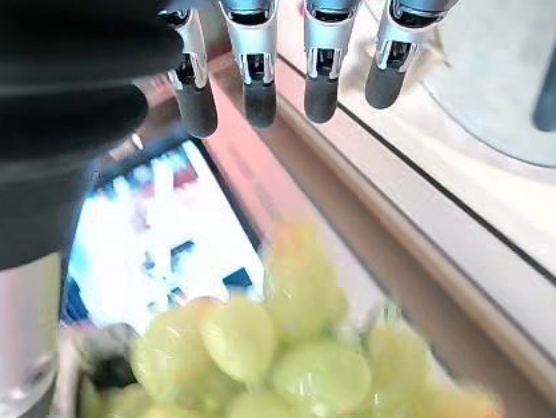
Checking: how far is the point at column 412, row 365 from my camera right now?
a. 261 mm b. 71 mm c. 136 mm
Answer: c
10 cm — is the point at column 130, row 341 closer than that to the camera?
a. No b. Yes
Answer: a
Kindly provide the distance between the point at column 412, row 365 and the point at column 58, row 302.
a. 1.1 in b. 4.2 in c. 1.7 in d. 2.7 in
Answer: b
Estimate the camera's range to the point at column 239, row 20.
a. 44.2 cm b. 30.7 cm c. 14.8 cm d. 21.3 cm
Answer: c
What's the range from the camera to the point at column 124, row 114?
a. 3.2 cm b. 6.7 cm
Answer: b
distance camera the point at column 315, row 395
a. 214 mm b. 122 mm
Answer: b
